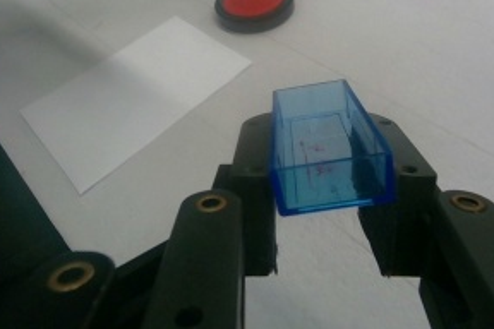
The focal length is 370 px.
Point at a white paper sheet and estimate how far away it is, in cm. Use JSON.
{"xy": [96, 119], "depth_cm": 26.8}
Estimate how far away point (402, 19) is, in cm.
30.1
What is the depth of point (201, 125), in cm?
25.4
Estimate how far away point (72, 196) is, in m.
0.23
